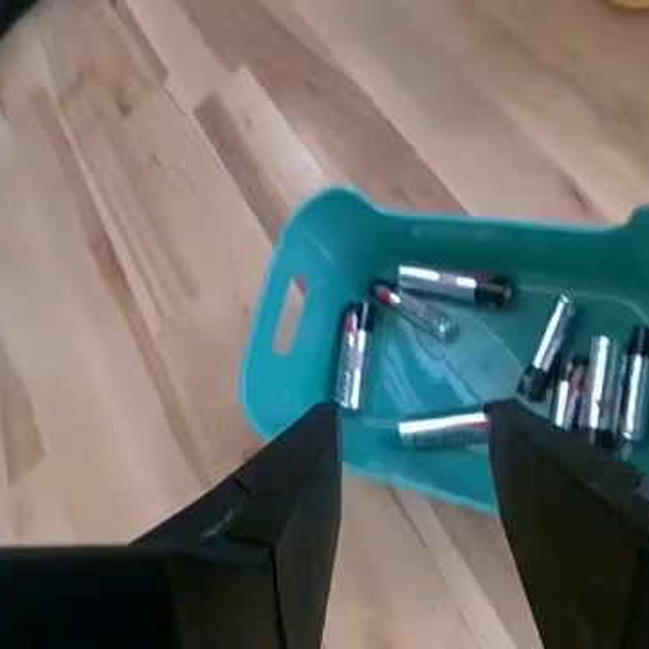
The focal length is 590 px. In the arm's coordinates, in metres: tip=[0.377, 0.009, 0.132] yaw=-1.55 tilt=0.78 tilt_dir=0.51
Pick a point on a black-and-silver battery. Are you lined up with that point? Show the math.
Black-and-silver battery: pixel (476, 289)
Going straight down, the gripper lands at: (545, 475)
Offset right in the image ~ -0.019 m
Offset up in the image ~ 0.077 m
Image right, in the arm's axes = (cos(yaw), sin(yaw)) = (cos(-1.55), sin(-1.55)) = (0.021, -1.000)
Image up, in the arm's axes = (-sin(yaw), cos(yaw)) = (1.000, 0.021)
Move = offset right * image right + offset up * image up = -0.019 * (0.021, -1.000) + 0.077 * (1.000, 0.021) = (0.077, 0.021) m
New position = tip + move = (0.377, 0.009) + (0.077, 0.021) = (0.454, 0.030) m
Length of the move = sqrt(0.077**2 + 0.021**2) = 0.080 m
Lined up (within 0.02 m)? 0.080 >= 0.02, so no
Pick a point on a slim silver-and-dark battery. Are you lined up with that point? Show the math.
Slim silver-and-dark battery: pixel (457, 429)
Going straight down, the gripper lands at: (545, 475)
Offset right in the image ~ -0.032 m
Offset up in the image ~ 0.018 m
Image right, in the arm's axes = (cos(yaw), sin(yaw)) = (cos(-1.55), sin(-1.55)) = (0.021, -1.000)
Image up, in the arm's axes = (-sin(yaw), cos(yaw)) = (1.000, 0.021)
Move = offset right * image right + offset up * image up = -0.032 * (0.021, -1.000) + 0.018 * (1.000, 0.021) = (0.017, 0.032) m
New position = tip + move = (0.377, 0.009) + (0.017, 0.032) = (0.394, 0.041) m
Length of the move = sqrt(0.017**2 + 0.032**2) = 0.036 m
Lined up (within 0.02 m)? 0.036 >= 0.02, so no
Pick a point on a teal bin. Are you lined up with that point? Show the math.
Teal bin: pixel (637, 271)
Going straight down, the gripper lands at: (545, 475)
Offset right in the image ~ 0.044 m
Offset up in the image ~ 0.073 m
Image right, in the arm's axes = (cos(yaw), sin(yaw)) = (cos(-1.55), sin(-1.55)) = (0.021, -1.000)
Image up, in the arm's axes = (-sin(yaw), cos(yaw)) = (1.000, 0.021)
Move = offset right * image right + offset up * image up = 0.044 * (0.021, -1.000) + 0.073 * (1.000, 0.021) = (0.074, -0.042) m
New position = tip + move = (0.377, 0.009) + (0.074, -0.042) = (0.451, -0.033) m
Length of the move = sqrt(0.074**2 + (-0.042)**2) = 0.085 m
Lined up (within 0.02 m)? 0.085 >= 0.02, so no
